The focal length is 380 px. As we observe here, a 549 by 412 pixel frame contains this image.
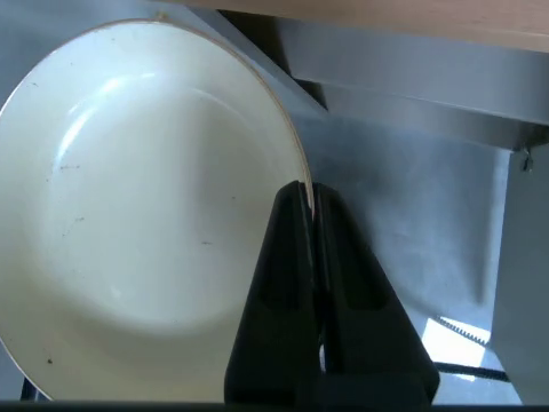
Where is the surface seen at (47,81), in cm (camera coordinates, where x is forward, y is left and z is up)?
(16.4, 10.0, 5.4)

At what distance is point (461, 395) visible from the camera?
0.865m

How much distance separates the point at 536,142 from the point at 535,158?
4.1cm

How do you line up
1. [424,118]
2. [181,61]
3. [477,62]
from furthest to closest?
[424,118] > [477,62] > [181,61]

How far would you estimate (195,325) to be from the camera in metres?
0.172

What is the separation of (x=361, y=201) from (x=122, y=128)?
79.3cm

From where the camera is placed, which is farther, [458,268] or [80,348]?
[458,268]

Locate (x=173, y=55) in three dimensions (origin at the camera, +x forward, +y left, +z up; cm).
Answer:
(15.5, 4.2, 6.2)

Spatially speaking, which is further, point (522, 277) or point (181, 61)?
point (522, 277)

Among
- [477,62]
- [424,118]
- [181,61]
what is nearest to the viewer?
[181,61]

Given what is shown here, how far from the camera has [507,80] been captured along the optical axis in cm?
44.9

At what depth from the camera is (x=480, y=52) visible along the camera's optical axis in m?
0.458

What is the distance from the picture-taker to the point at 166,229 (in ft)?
0.577

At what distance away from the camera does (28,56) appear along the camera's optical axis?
0.552 meters

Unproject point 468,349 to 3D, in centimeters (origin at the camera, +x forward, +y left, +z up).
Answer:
(86.1, -45.3, -33.6)

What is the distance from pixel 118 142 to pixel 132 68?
0.118ft

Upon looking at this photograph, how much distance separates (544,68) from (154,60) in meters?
0.476

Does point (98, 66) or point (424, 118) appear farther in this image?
point (424, 118)

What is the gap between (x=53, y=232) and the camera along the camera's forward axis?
0.181m

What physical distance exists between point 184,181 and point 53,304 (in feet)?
0.271

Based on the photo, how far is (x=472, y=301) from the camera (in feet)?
2.791

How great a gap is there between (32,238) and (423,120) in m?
0.694

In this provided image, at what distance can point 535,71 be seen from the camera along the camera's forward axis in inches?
17.28
